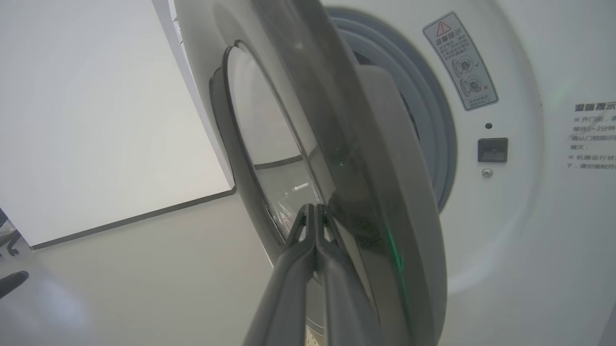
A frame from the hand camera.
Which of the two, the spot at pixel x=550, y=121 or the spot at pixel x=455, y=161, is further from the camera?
spot at pixel x=455, y=161

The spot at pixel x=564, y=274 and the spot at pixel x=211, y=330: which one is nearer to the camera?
spot at pixel x=564, y=274

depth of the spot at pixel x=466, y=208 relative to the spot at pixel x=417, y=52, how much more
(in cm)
3.7

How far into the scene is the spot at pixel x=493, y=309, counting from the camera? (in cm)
25.6

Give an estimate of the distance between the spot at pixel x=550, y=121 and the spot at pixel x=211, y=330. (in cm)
86.3

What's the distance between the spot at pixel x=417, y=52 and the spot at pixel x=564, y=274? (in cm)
23.3

